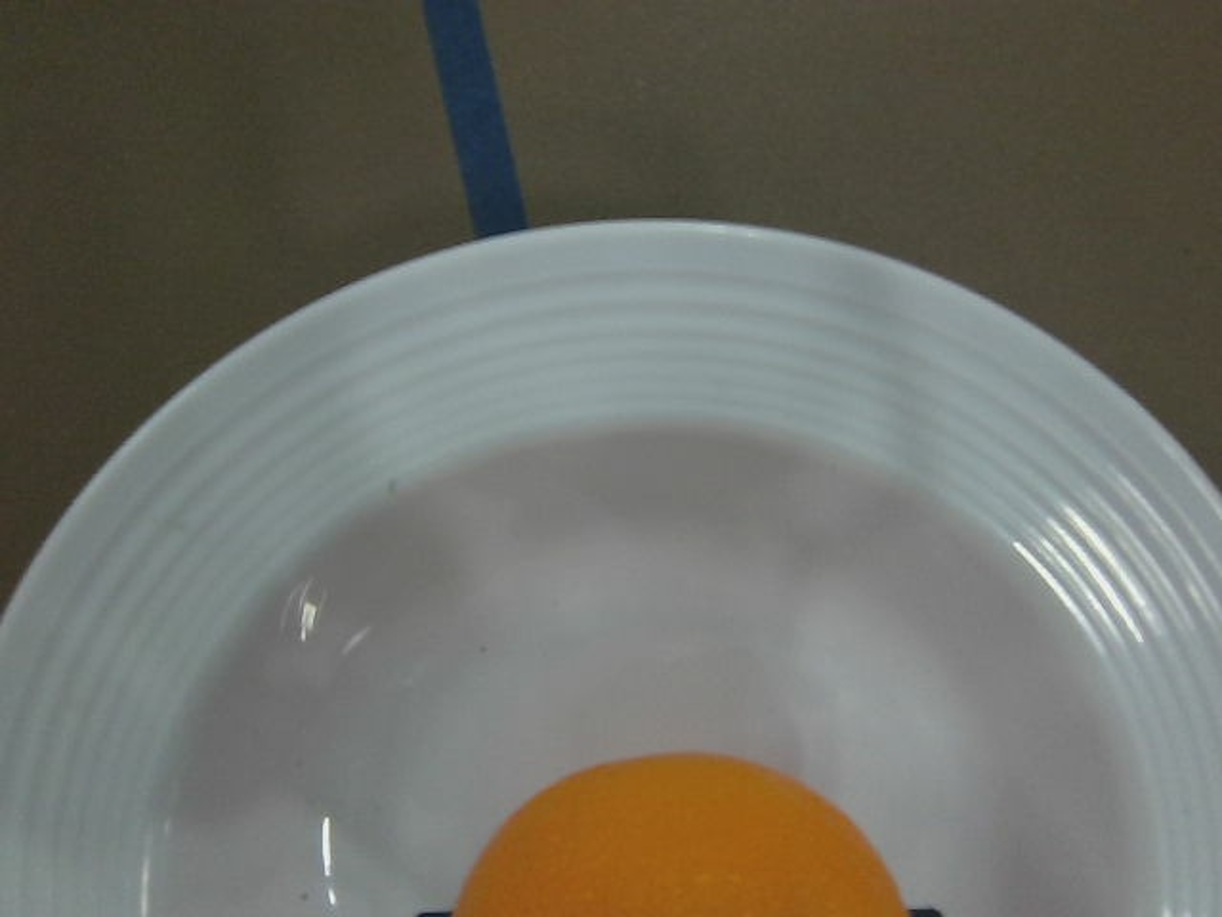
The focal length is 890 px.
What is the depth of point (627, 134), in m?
0.163
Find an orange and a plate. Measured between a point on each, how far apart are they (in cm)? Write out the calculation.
Orange: at (663, 835), depth ~ 13.3 cm
Plate: at (554, 501), depth ~ 14.7 cm
Gap in the image plane ~ 5.2 cm
Depth gap = 14.7 - 13.3 = 1.4 cm
Total distance = sqrt(gap in the image plane**2 + depth gap**2) = sqrt(5.2**2 + 1.4**2) = 5.4 cm
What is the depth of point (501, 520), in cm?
14.7
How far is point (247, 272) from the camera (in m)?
0.163
